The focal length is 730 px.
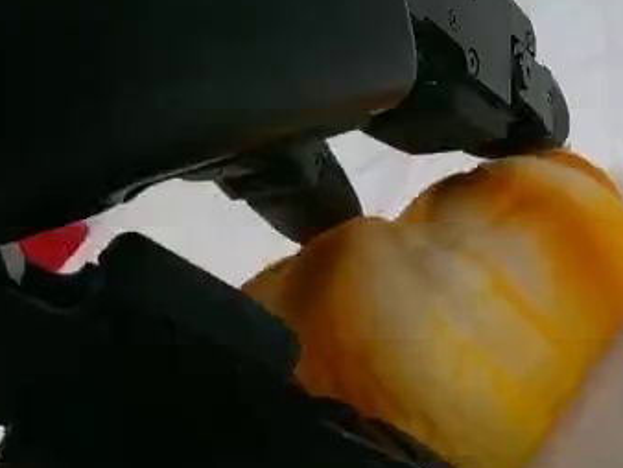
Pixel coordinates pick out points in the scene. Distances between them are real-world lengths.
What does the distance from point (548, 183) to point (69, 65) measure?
0.102 meters

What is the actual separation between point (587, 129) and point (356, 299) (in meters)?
0.128

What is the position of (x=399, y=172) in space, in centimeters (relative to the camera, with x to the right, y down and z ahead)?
(3.5, -2.4, 28.6)

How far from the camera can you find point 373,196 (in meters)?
0.284

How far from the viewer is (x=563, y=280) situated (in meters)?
0.134

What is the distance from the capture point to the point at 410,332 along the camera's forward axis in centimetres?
12.5

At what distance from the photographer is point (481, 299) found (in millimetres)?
129

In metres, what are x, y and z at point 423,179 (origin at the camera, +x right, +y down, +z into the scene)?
(0.041, -0.020, 0.267)

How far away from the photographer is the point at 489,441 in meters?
0.123

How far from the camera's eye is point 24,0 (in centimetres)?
6.3

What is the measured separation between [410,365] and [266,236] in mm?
203

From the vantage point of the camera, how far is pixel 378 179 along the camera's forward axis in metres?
0.293

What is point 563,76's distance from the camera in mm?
260

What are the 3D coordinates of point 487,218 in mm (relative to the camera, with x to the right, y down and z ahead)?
(34, -3, 139)

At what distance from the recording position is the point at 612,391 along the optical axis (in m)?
0.136
